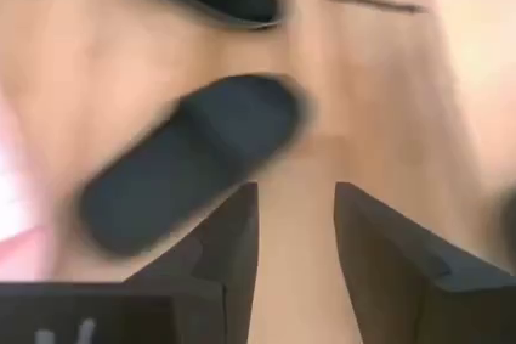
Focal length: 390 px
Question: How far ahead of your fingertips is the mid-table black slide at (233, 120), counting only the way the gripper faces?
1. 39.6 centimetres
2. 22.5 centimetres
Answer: 2.

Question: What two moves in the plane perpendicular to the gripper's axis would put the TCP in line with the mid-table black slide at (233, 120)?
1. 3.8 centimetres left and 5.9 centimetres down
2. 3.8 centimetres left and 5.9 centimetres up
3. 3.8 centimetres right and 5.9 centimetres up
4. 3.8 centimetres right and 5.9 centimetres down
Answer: 1.

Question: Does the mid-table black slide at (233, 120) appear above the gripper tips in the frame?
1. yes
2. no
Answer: 1.

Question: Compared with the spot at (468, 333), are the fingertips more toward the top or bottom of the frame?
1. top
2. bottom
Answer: 1.

